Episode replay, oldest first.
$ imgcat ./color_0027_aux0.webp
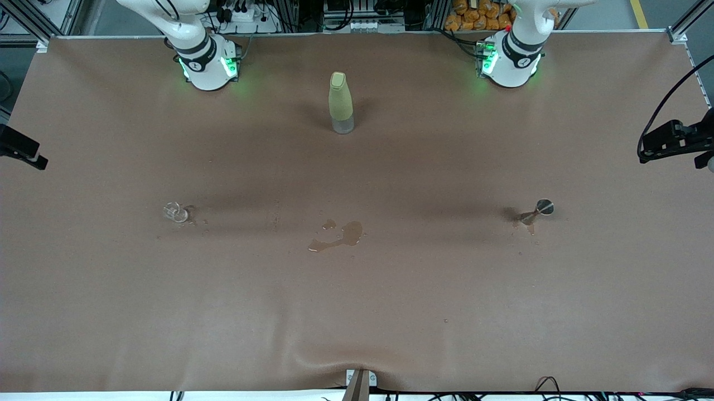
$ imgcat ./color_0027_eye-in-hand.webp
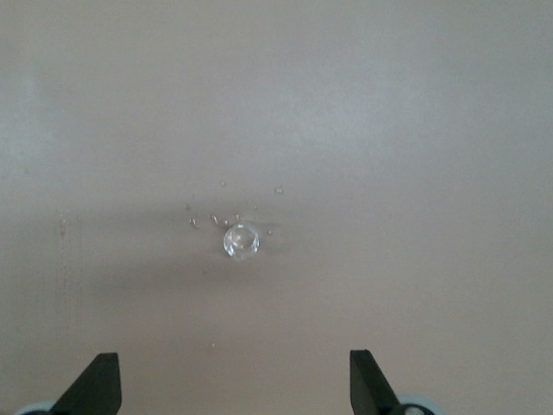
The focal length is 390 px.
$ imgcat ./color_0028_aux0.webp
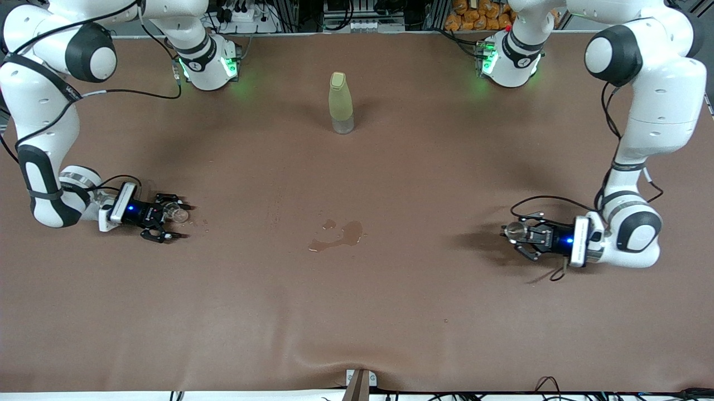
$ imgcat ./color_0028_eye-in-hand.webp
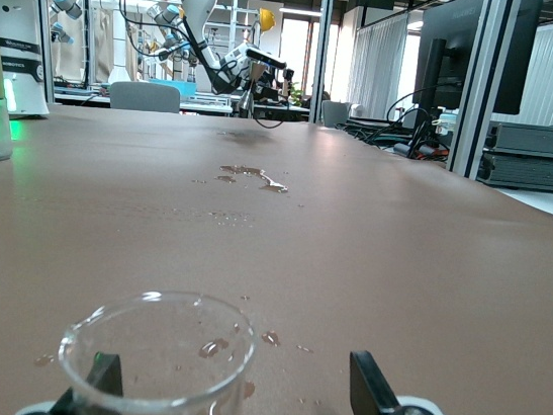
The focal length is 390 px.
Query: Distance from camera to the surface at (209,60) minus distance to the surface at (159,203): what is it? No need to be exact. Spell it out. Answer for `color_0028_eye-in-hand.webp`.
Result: Six hundred one millimetres.
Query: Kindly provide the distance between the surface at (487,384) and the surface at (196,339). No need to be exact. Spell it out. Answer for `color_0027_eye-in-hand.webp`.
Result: Five hundred eight millimetres.
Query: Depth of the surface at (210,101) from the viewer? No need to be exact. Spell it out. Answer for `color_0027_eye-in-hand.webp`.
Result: Six hundred six millimetres.
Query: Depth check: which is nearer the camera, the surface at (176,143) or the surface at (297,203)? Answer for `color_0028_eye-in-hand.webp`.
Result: The surface at (297,203).
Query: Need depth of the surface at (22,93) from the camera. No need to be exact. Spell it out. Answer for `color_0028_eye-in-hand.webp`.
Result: Nine hundred eighty-four millimetres.
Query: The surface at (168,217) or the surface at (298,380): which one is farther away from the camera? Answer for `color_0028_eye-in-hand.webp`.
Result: The surface at (168,217).
